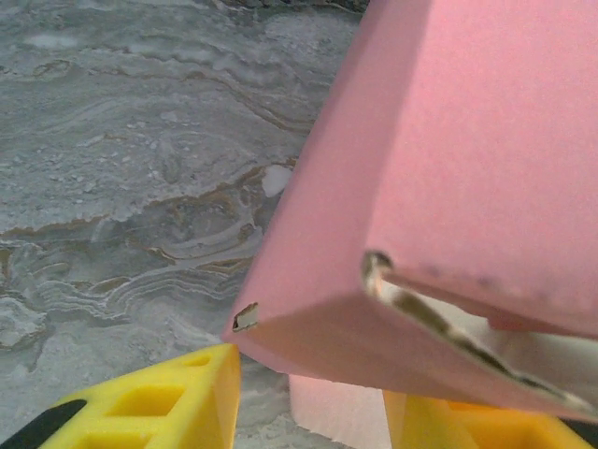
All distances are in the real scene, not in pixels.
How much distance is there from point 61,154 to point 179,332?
0.391ft

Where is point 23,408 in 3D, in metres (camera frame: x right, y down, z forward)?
(-0.109, 0.071, 0.141)

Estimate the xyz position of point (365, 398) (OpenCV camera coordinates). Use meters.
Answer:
(0.024, 0.068, 0.143)

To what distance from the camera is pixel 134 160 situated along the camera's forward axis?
193 millimetres

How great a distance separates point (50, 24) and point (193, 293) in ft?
0.698

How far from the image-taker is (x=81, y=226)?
17.6 cm

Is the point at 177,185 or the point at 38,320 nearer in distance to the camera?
the point at 38,320

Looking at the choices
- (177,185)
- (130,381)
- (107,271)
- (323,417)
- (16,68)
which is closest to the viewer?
(130,381)

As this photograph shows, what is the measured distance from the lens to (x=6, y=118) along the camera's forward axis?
20.3 cm

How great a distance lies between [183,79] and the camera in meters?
0.220

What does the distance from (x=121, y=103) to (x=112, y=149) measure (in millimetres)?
33

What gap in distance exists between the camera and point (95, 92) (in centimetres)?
21.4

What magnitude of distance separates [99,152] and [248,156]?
80mm

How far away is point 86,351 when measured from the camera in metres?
0.151

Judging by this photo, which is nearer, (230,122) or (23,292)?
(23,292)

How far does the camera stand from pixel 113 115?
0.206 metres

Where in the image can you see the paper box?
(448,168)

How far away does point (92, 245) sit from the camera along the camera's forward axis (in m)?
0.172

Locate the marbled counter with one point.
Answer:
(121, 168)
